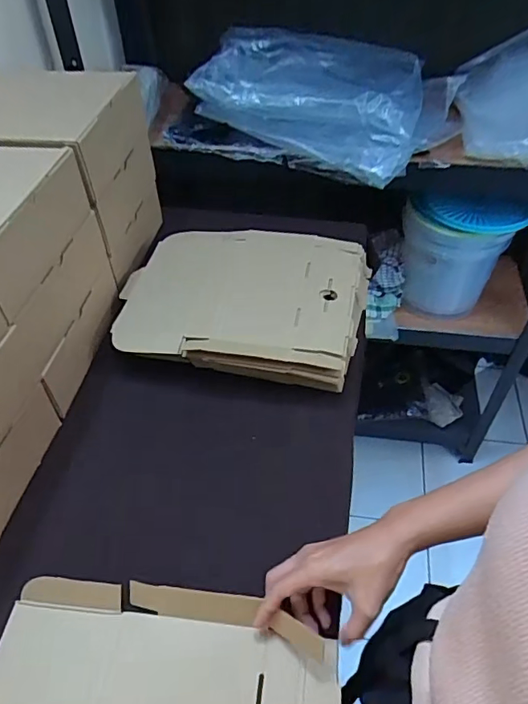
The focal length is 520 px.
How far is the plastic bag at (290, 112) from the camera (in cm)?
88.3
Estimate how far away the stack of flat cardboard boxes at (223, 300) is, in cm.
68.6
